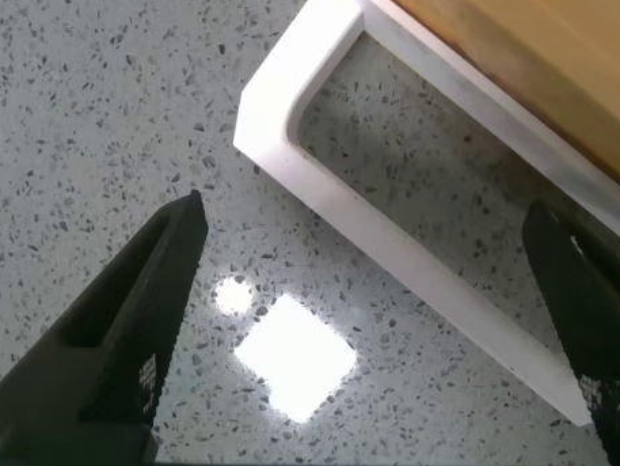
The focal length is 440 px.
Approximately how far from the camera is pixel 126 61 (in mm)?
178

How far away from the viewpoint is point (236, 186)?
177 millimetres

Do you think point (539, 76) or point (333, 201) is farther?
point (333, 201)

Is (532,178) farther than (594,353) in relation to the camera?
Yes

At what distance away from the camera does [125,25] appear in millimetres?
176

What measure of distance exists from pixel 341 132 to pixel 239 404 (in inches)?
4.71

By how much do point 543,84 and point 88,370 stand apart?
104 millimetres

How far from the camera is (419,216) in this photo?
16.7 cm

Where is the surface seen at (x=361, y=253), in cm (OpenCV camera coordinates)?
(2.0, 0.8, 17.2)

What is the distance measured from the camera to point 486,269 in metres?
0.165

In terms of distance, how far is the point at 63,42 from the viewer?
0.181 m

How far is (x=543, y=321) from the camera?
0.163 m

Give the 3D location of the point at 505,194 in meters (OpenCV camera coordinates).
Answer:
(0.073, -0.014, 0.160)

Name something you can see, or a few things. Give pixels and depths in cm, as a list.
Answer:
- handle (415,256): 12.7 cm

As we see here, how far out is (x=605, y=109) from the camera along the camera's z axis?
0.082 m

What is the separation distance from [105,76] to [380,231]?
131 millimetres
